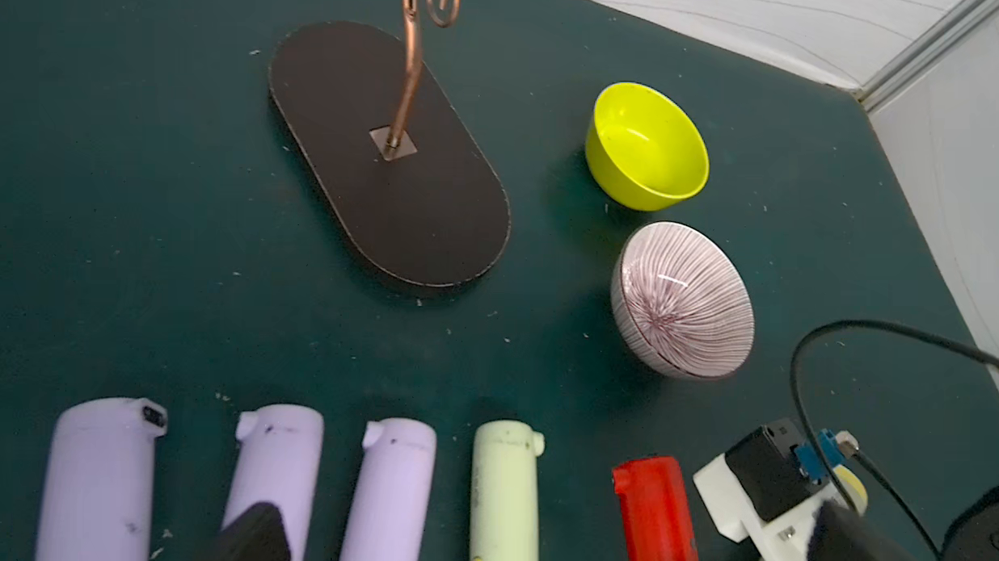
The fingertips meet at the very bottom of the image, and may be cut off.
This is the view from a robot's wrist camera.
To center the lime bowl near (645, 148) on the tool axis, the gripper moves 91 mm to the right and 76 mm down.
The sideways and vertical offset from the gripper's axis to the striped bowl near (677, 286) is 103 mm to the right and 142 mm down.
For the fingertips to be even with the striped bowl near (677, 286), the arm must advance 302 mm.
